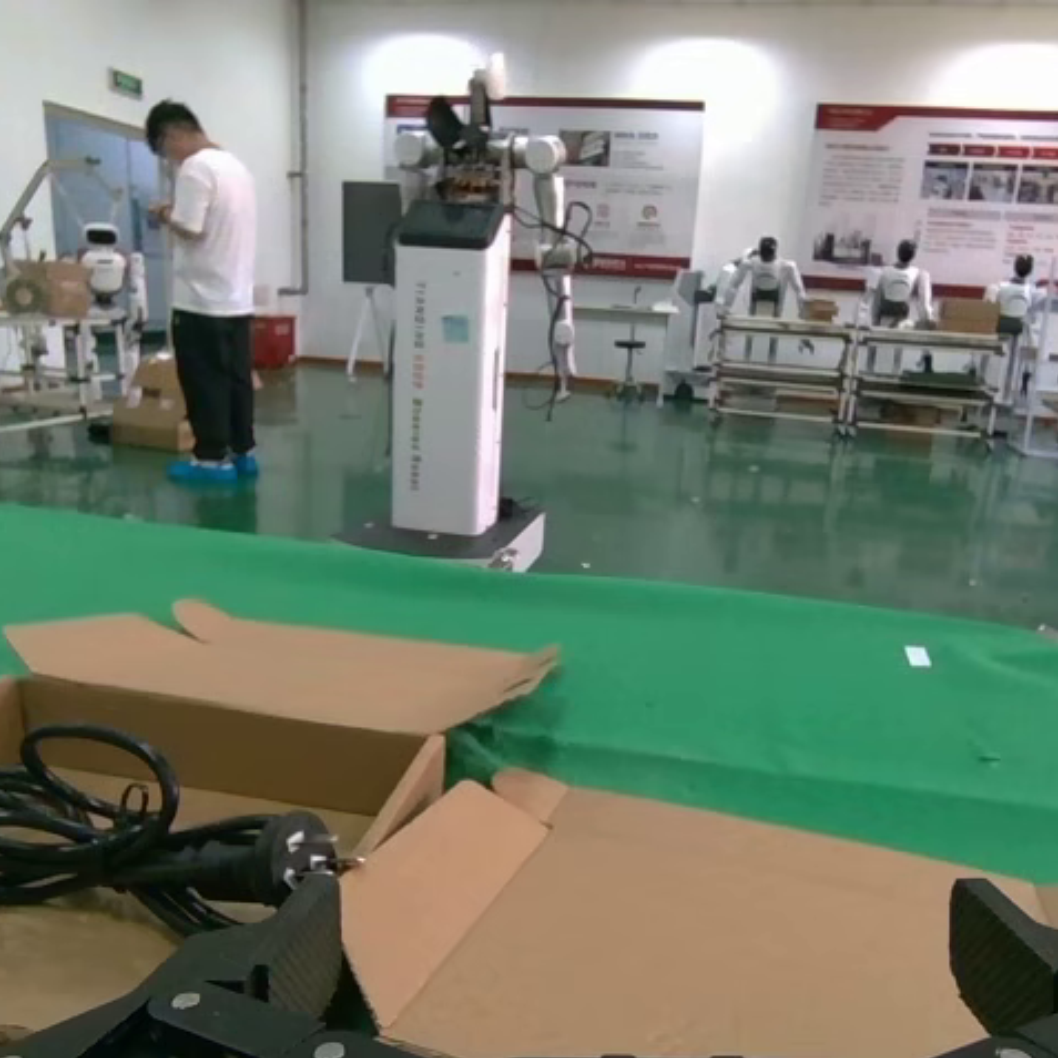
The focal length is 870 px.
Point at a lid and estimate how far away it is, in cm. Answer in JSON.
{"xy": [311, 675], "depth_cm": 58.5}
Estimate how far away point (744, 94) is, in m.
6.022
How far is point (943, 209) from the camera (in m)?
5.962
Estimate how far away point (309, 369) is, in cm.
714.4
